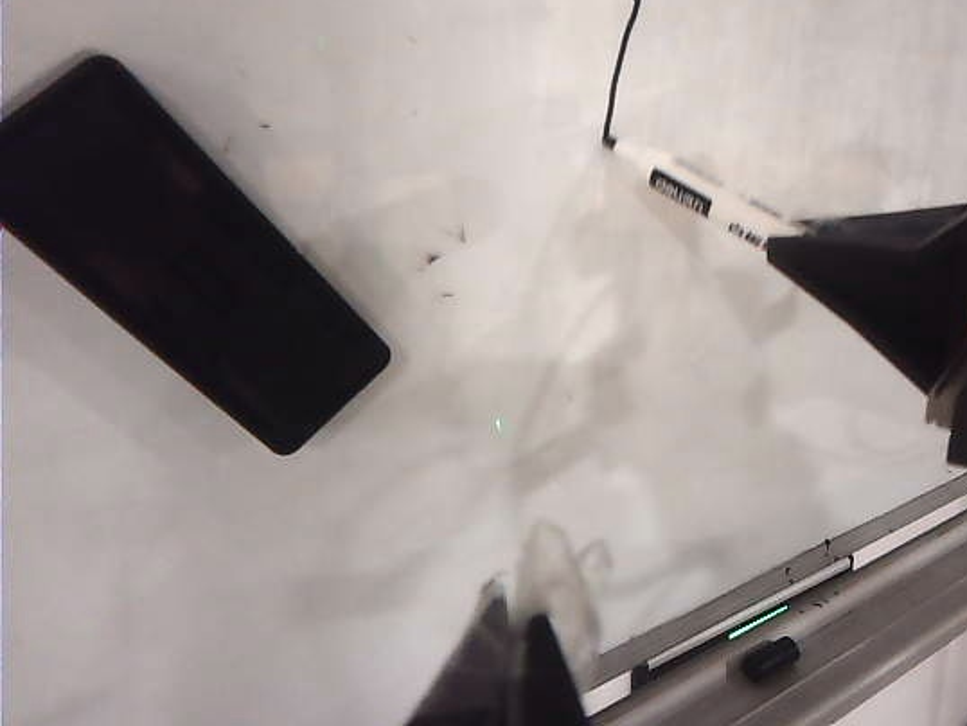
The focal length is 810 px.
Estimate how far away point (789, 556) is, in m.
0.50
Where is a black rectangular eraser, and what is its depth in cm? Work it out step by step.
Location: (182, 248)
Endpoints: (21, 102), (325, 423)
Size in the image = sqrt((325 - 21)**2 + (423 - 102)**2) = 442 px
Physical size ~ 12.3 cm
Depth = focal length * physical size / size in the image = 810 * 12.3 / 442 = 22.5 cm
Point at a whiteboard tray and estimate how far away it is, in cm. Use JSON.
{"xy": [935, 584], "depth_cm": 54.1}
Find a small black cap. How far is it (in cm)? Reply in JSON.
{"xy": [771, 655], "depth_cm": 46.7}
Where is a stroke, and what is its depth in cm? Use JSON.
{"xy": [613, 85], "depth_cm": 32.5}
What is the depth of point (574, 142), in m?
0.32
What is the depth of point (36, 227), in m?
0.21
